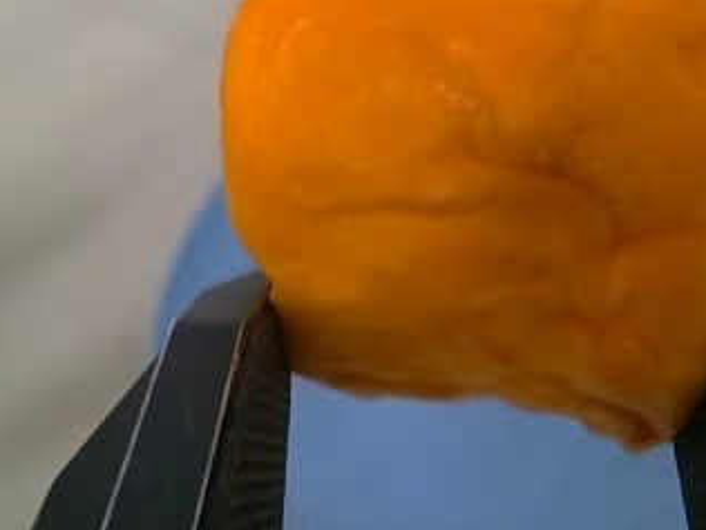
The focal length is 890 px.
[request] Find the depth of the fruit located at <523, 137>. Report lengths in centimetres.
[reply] approximately 6.9 centimetres
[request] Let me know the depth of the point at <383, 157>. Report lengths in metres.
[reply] approximately 0.072 metres
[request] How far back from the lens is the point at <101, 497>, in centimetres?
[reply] approximately 6.5 centimetres
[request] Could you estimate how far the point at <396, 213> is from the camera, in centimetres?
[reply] approximately 7.4 centimetres
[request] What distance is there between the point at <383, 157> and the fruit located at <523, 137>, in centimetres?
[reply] approximately 1.1 centimetres
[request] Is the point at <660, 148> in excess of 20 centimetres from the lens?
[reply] no
